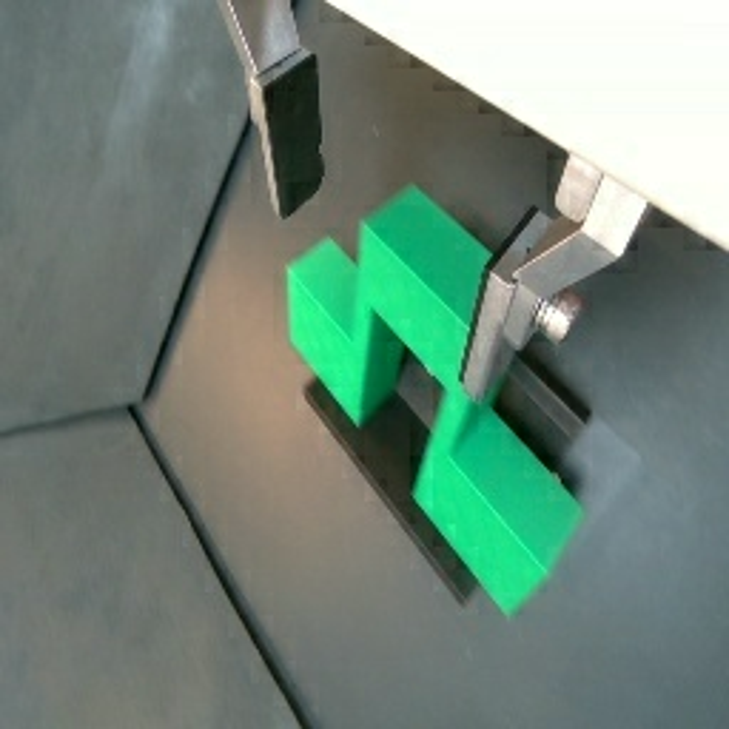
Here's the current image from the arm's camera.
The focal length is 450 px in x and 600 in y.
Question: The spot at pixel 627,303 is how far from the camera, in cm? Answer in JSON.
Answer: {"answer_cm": 20.5}

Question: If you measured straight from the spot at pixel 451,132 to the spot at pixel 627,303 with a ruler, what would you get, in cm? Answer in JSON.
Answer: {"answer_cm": 11.4}

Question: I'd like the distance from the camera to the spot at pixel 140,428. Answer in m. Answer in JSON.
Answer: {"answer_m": 0.390}

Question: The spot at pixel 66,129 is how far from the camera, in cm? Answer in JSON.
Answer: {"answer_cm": 30.8}

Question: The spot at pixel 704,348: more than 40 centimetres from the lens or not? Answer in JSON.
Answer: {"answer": false}

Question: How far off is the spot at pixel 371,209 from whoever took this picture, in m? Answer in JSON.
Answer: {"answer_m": 0.274}

